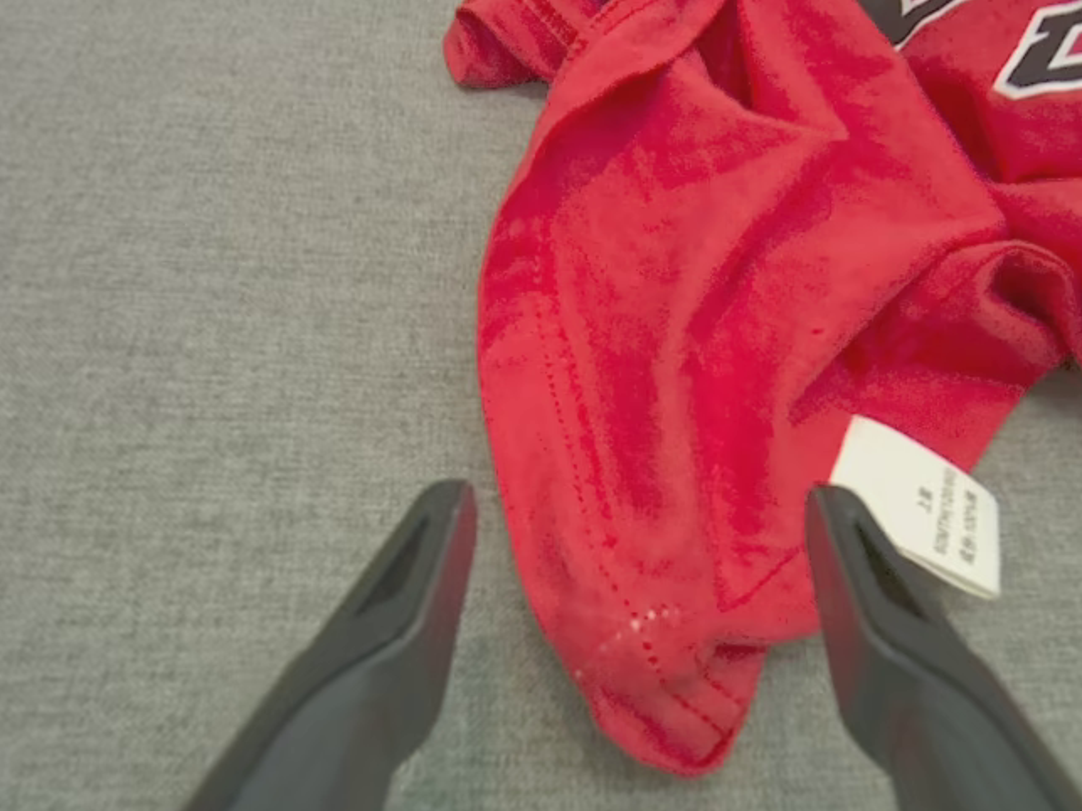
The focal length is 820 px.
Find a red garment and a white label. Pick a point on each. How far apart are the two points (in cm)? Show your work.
Red garment: pixel (948, 152), depth ≈ 17.0 cm
White label: pixel (933, 510), depth ≈ 14.1 cm
Difference in the image plane ≈ 7.5 cm
Depth difference = 17.0 - 14.1 = 2.9 cm
Distance = √(difference in the image plane² + depth difference²) = √(7.5² + 2.9²) = 8.0 cm
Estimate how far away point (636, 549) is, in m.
0.121
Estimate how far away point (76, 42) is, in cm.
20.9
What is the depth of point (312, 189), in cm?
18.3
